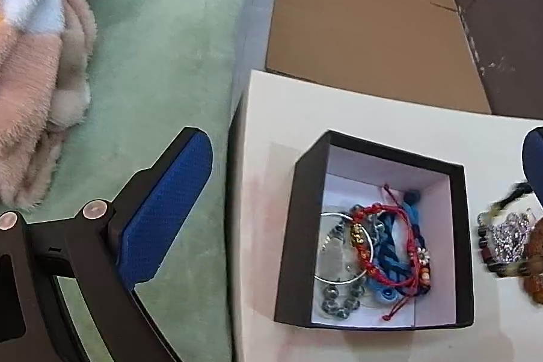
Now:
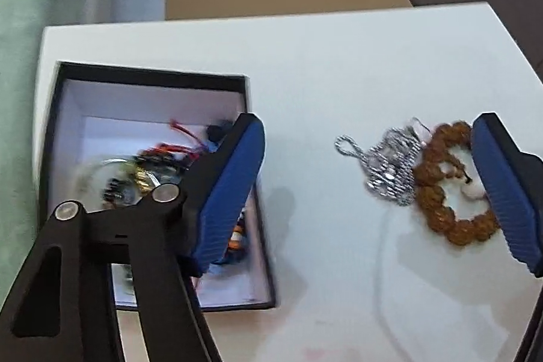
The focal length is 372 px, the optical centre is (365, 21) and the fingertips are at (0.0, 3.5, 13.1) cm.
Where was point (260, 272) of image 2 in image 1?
[451, 302]
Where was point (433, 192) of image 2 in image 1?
[535, 263]
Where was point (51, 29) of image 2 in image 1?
[255, 73]
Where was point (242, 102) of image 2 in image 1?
[447, 181]
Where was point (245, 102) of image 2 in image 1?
[453, 182]
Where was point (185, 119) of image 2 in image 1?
[393, 185]
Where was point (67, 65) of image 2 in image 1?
[333, 134]
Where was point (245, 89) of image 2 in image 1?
[462, 175]
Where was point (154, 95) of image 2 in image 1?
[385, 165]
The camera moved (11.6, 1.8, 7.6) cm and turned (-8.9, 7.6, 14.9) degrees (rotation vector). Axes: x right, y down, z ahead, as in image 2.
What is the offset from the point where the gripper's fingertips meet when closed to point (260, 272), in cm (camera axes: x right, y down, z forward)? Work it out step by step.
In image 1: (451, 302)
Lens distortion: too large to triangulate
Depth ≈ 13.2 cm
Right of the camera ≈ -4.6 cm
Down from the camera ≈ 11.1 cm
Offset = (right, down, depth) - fingertips = (-4.6, 11.1, 13.2) - (0.0, 3.5, 13.1) = (-4.6, 7.6, 0.1) cm
Would the fingertips close on that exact spot? no
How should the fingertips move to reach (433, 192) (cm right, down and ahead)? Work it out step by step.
In image 1: (535, 263)
Lens distortion: too large to triangulate
Depth ≈ 22.8 cm
Right of the camera ≈ 4.6 cm
Down from the camera ≈ 11.5 cm
Offset = (right, down, depth) - fingertips = (4.6, 11.5, 22.8) - (0.0, 3.5, 13.1) = (4.6, 8.0, 9.7) cm
Would the fingertips close on that exact spot? no
